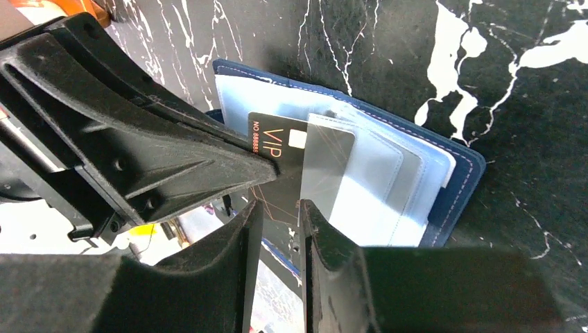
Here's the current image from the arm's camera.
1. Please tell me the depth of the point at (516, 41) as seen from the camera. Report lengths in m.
approximately 0.09 m
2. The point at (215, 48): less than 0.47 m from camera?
yes
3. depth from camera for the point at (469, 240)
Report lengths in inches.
approximately 5 in
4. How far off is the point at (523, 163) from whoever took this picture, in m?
approximately 0.10 m
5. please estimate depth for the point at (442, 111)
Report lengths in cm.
approximately 11 cm
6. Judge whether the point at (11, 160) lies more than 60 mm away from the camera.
yes
